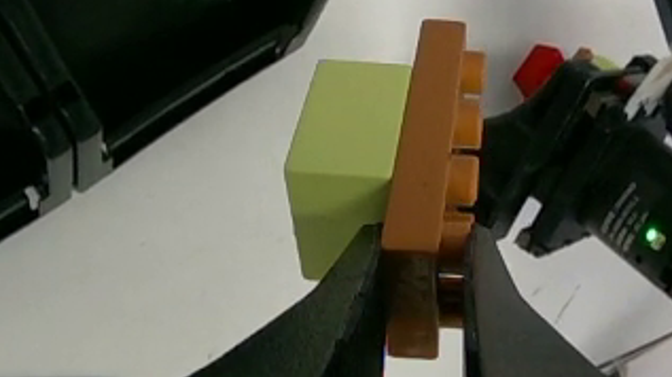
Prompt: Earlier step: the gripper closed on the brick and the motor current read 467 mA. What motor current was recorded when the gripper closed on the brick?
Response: The recorded motor current was 467 mA.

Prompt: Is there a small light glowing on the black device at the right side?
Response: Yes, a small green light is glowing on it.

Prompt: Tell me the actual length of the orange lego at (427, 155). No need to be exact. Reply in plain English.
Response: Around 3 in, longest side.

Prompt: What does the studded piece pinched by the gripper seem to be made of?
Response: Hard plastic

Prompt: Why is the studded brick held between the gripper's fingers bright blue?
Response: The brick in the gripper is actually orange, not blue.

